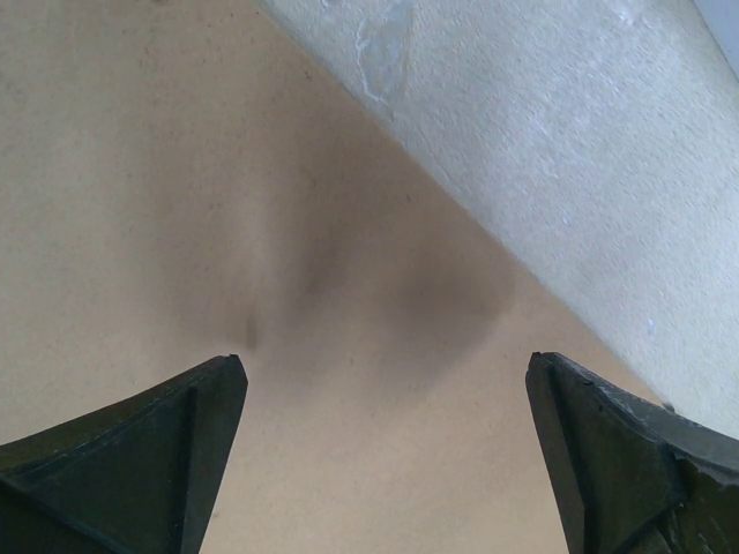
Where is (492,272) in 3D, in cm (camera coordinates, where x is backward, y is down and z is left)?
(-15.9, -0.1, -4.0)

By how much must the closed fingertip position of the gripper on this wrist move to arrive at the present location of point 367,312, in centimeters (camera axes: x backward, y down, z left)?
(-1.4, -1.5, 0.6)

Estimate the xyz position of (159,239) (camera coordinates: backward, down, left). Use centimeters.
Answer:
(-14.7, -1.1, 5.9)

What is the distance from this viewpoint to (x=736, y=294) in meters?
0.17

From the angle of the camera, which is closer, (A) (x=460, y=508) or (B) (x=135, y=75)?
(B) (x=135, y=75)

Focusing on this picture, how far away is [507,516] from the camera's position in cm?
21.0

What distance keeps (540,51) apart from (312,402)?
13.2 centimetres

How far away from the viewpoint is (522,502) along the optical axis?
0.679ft

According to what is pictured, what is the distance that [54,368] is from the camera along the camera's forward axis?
0.16m

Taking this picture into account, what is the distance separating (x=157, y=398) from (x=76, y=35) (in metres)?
0.09

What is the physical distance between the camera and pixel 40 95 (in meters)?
0.13

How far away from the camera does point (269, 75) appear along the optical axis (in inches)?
5.10

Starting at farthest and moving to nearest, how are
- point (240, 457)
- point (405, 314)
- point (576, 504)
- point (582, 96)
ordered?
point (240, 457), point (405, 314), point (582, 96), point (576, 504)

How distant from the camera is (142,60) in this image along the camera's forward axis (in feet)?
0.41

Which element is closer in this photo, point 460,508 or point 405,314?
point 405,314

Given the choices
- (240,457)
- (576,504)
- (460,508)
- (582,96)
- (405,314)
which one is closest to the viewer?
(576,504)

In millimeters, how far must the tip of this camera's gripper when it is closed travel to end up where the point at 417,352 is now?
25

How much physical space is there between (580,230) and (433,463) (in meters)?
0.10

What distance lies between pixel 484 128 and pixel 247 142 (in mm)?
65

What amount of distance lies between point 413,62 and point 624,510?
11.4 cm

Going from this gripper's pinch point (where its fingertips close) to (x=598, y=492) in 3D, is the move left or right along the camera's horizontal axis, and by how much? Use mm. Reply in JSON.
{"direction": "right", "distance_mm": 42}

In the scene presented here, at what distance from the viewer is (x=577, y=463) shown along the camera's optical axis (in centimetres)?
11.1

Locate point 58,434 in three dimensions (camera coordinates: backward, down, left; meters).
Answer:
(-0.090, 0.027, 0.054)

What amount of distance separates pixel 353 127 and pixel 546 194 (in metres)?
0.06

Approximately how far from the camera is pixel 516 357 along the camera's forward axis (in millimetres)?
174

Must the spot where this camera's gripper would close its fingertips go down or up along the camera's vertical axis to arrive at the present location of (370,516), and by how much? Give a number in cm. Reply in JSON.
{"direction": "down", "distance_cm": 7.2}

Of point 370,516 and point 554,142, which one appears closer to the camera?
point 554,142
